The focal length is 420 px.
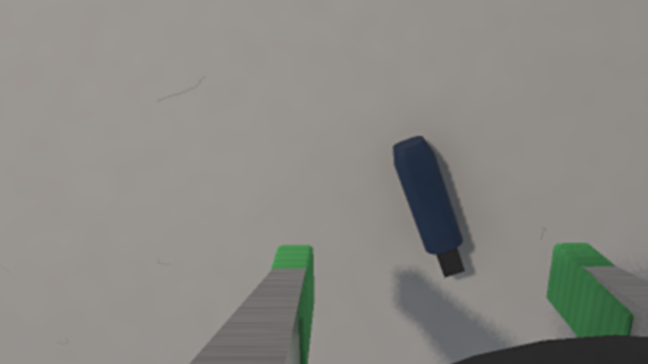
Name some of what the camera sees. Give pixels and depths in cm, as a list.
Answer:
- plug (428,202): 14.3 cm

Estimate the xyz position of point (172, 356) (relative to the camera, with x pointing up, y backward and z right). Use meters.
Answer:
(-0.075, -0.187, -0.065)

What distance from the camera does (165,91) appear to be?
146 mm

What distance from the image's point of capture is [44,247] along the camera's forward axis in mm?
170

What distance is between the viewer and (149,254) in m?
0.17

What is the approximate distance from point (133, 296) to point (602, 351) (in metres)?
0.18

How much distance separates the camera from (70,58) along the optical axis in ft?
0.47

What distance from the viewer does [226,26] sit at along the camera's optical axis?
137mm

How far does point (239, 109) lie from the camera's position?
0.481 ft

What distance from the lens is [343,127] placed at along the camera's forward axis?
148mm

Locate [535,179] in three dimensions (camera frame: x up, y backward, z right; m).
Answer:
(0.001, -0.152, 0.078)

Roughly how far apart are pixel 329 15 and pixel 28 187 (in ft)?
0.42

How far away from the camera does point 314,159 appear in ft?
0.50
